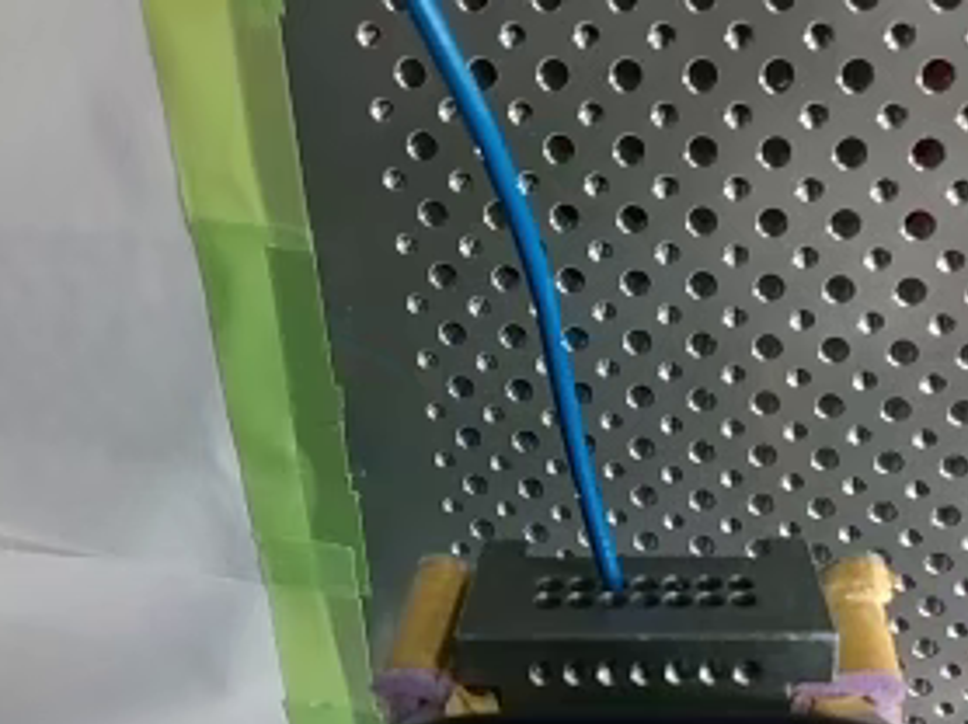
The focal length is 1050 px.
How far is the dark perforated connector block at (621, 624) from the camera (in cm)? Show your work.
Physical size: about 4.0 cm
Edges: (461, 624), (830, 624)
Size in pixels = 830 - 461 = 369 px
Depth = focal length * physical size / size in pixels = 1050 * 4.0 / 369 = 11.4 cm
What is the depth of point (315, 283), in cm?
33.0
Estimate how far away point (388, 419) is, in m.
0.356
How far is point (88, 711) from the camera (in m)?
0.485
